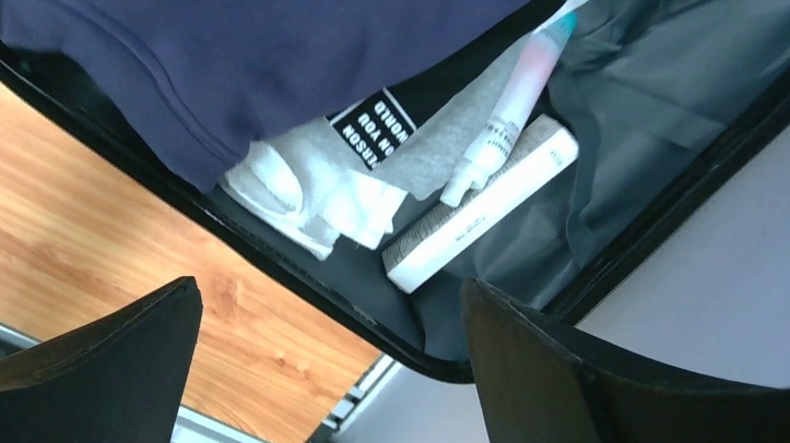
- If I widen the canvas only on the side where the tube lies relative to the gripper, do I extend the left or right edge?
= right
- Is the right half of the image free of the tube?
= no
